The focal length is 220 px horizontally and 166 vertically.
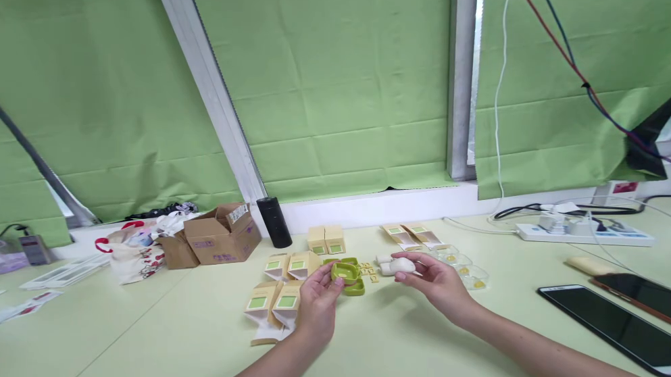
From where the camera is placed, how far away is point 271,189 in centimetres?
85.0

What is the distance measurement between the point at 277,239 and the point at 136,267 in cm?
43.7

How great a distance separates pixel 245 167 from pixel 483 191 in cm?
83.0

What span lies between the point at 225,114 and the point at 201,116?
0.083m

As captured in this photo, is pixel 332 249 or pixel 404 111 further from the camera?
pixel 404 111

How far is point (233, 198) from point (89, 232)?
664 millimetres

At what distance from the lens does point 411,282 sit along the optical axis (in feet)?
1.116

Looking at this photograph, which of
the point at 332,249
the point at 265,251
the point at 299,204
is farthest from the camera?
the point at 299,204

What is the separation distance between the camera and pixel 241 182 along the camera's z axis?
795 mm

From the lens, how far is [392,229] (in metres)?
0.653

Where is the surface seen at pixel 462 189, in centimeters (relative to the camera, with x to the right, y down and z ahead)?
(44.6, 0.8, 80.3)

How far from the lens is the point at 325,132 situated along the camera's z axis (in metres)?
0.760

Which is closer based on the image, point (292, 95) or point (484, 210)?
point (292, 95)

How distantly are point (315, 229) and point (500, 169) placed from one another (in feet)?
2.133

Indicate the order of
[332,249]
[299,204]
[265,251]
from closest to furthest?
[332,249] → [265,251] → [299,204]

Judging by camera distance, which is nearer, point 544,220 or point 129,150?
point 544,220

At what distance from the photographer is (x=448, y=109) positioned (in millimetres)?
755

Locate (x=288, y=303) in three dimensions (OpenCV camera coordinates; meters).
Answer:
(-0.090, 0.286, 0.383)

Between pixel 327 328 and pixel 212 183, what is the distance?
778 millimetres

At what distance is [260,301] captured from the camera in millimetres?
397

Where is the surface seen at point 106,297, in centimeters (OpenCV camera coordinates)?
(-62.2, 39.4, 52.0)

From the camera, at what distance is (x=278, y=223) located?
670 millimetres

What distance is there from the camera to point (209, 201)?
85.9 cm
